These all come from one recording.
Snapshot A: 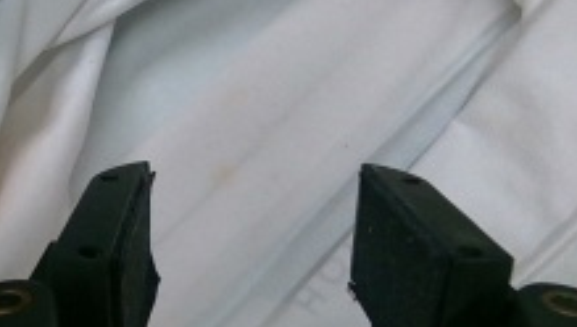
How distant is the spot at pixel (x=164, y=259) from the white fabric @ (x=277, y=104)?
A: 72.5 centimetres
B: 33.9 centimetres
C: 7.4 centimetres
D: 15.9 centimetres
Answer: C
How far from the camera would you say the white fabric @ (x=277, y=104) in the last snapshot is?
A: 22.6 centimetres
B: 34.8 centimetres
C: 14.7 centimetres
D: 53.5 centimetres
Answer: A
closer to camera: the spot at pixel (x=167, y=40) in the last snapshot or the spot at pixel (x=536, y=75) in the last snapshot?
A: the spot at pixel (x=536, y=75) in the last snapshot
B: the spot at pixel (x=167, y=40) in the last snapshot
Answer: A
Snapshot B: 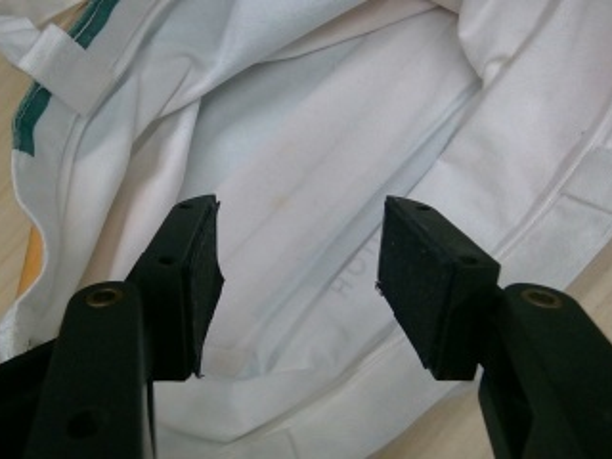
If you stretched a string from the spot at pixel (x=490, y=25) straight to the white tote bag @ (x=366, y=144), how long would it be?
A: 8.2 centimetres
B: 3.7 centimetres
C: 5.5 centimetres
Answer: A
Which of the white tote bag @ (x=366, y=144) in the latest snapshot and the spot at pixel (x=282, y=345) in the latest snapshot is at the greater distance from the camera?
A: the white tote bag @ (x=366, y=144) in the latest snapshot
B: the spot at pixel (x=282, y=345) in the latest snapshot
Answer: A
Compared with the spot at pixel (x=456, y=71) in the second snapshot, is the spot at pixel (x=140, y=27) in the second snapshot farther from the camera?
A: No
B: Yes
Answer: A
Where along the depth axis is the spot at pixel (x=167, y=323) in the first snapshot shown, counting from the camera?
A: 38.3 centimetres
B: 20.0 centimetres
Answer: B
